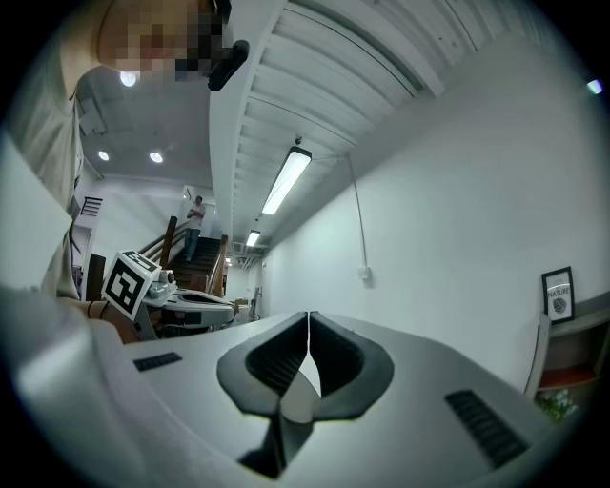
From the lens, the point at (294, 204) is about 2.5 meters away.
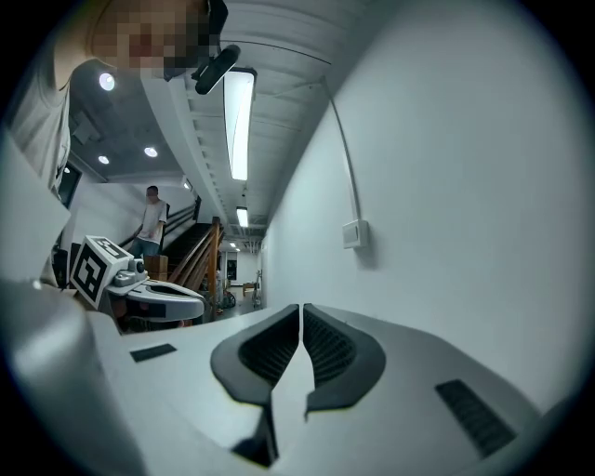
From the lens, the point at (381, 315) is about 0.4 meters away.
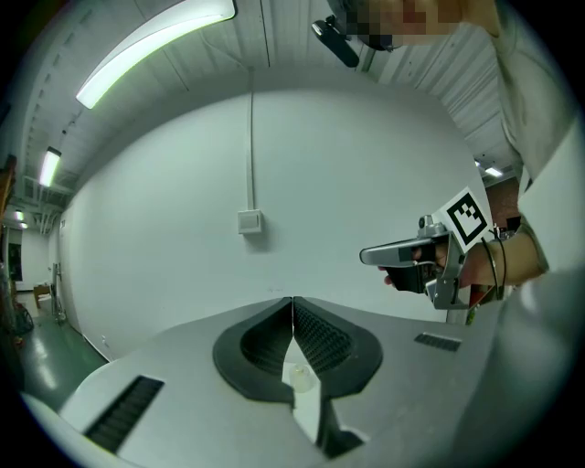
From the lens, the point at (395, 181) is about 0.6 meters away.
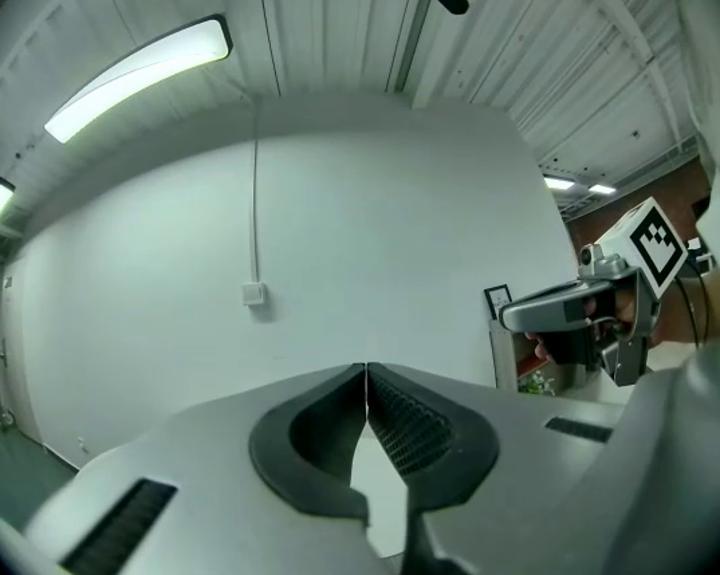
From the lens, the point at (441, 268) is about 0.9 meters away.
